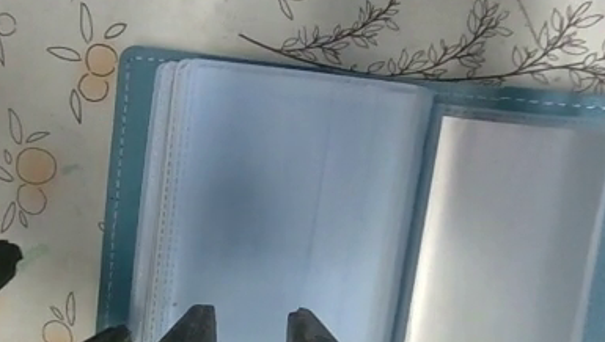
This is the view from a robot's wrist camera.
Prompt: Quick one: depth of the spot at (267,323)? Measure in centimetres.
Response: Looks like 16.3 centimetres.

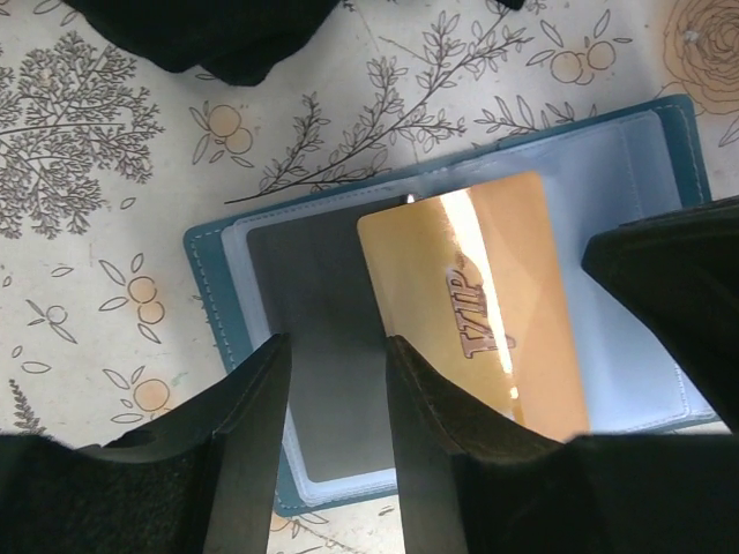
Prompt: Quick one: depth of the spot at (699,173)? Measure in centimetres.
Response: Looks like 15.2 centimetres.

